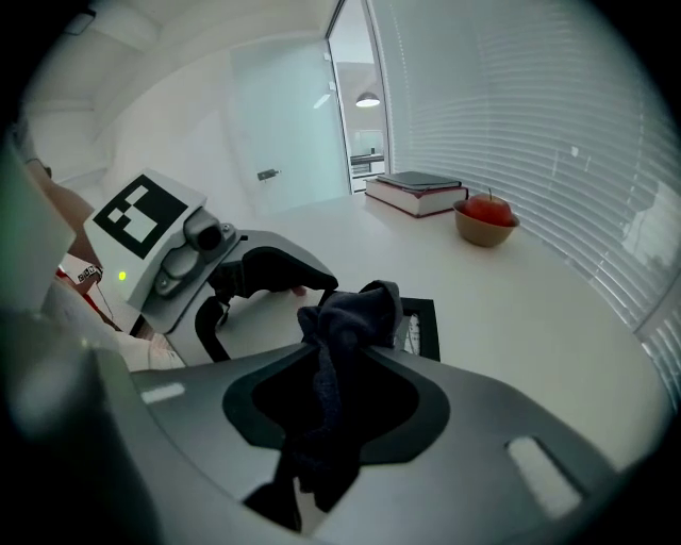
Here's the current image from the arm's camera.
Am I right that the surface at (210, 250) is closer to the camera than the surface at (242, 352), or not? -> yes
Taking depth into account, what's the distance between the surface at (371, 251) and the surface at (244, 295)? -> 7.6 inches
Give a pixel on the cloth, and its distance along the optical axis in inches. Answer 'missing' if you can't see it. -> (346, 330), 4.0 inches
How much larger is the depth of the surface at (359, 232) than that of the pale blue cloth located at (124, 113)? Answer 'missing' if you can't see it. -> missing
